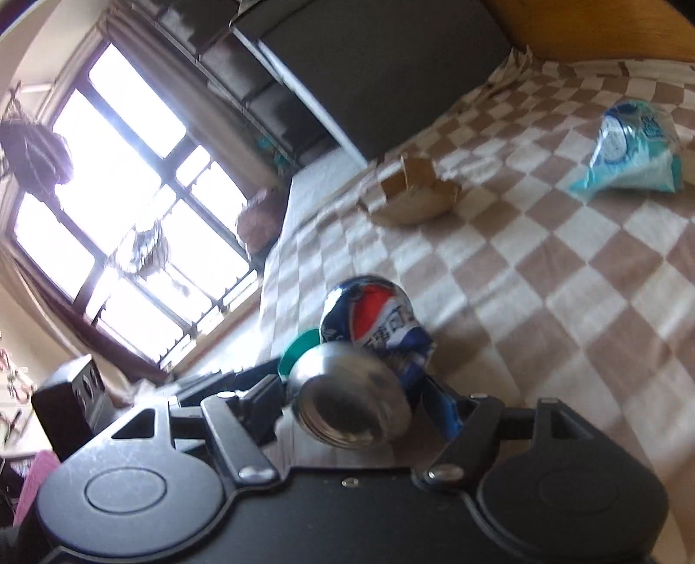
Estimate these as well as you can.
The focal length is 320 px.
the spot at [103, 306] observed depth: 206cm
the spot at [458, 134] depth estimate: 39cm
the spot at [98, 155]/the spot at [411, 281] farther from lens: The spot at [98, 155]
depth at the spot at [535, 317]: 16cm
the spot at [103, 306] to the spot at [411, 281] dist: 278cm
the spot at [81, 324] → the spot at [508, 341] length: 291cm
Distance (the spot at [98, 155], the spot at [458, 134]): 232cm
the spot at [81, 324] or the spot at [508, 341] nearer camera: The spot at [508, 341]
